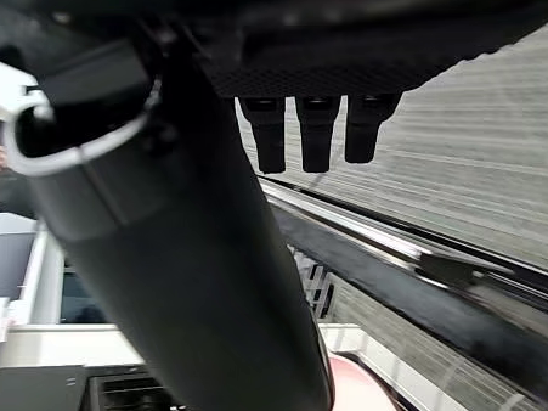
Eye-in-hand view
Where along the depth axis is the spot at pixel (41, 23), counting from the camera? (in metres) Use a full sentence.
From the lens, the spot at pixel (41, 23) is about 0.043 m away.
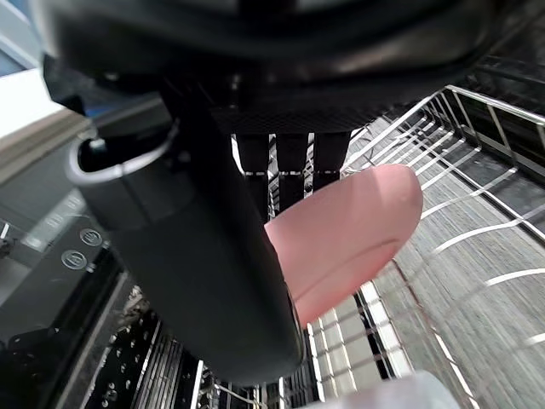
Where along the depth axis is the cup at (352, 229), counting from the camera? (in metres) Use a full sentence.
From the lens, the cup at (352, 229) is about 0.104 m away.
